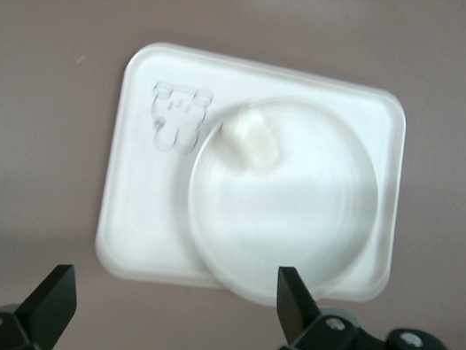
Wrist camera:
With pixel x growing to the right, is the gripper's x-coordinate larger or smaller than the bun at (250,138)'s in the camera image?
Smaller
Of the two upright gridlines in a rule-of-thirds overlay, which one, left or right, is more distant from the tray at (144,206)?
Right
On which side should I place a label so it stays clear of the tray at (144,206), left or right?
Right
